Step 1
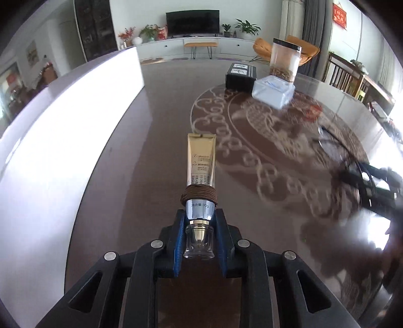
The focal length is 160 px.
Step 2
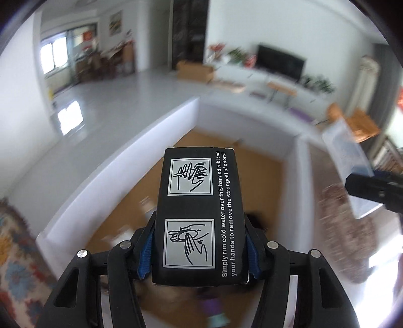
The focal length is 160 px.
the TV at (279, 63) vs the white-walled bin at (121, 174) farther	The TV
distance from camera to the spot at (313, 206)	29.5 cm
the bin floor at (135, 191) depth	30.1 cm
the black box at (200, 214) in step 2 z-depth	9.6 cm
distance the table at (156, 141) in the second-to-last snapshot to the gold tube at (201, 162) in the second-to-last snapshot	8.2 cm
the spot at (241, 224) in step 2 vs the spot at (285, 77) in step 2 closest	The spot at (241, 224) in step 2
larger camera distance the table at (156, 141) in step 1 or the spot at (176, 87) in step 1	The spot at (176, 87) in step 1
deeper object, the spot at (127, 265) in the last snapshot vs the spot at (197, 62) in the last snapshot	The spot at (197, 62) in the last snapshot
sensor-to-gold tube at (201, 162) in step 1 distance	13.1 cm
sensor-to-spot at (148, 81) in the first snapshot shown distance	31.0 cm
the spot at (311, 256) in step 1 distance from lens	10.0 cm
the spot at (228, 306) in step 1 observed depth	8.6 cm
